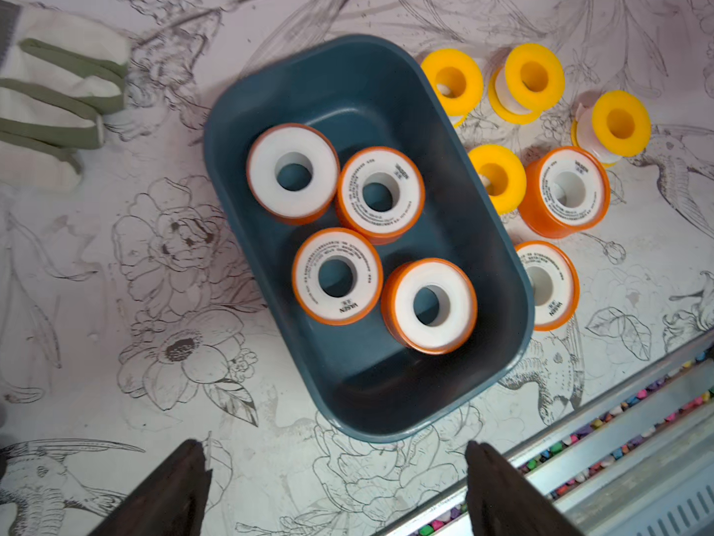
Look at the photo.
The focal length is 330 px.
<question>Ignoring left-right and up-down, how far ahead of the fingers along the approach axis is the storage box near [342, 67]? Reply in plain English.</question>
<answer>235 mm along the approach axis.</answer>
<question>From the wrist cam's point of view, where is the storage box near [342, 67] relative to the gripper's aim, horizontally and vertically? Reply in plain English.</question>
<answer>Slide 3 mm right and 103 mm up.</answer>
